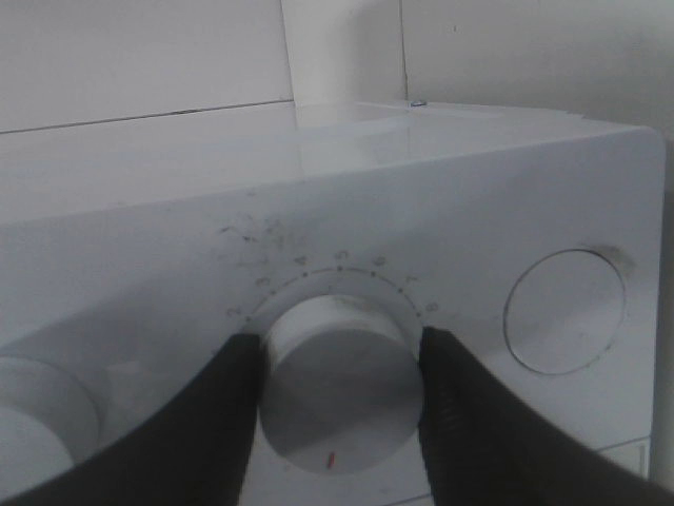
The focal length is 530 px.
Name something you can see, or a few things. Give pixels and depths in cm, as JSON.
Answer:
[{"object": "round button", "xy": [563, 310], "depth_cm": 13.9}]

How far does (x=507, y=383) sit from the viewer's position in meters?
0.141

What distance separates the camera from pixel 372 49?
1.431ft

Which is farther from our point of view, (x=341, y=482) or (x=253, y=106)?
(x=253, y=106)

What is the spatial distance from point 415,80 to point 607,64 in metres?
0.188

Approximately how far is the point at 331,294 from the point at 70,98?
2.579ft

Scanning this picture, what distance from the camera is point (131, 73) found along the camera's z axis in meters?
0.789

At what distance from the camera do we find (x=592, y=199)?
133mm

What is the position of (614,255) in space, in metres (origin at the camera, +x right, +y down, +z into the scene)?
(0.072, 0.006, 0.138)

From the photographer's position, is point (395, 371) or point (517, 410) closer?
point (517, 410)

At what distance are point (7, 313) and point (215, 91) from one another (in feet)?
2.534

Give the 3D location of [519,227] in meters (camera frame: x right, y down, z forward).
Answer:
(0.045, -0.002, 0.131)

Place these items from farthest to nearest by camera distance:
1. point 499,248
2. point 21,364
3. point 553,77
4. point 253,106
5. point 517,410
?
point 253,106 → point 553,77 → point 499,248 → point 21,364 → point 517,410

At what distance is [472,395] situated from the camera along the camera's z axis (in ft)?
0.288

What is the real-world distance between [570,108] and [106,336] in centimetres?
17.4

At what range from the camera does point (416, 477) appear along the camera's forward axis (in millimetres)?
143

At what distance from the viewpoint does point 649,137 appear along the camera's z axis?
13.3 centimetres

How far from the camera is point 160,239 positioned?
0.115 m
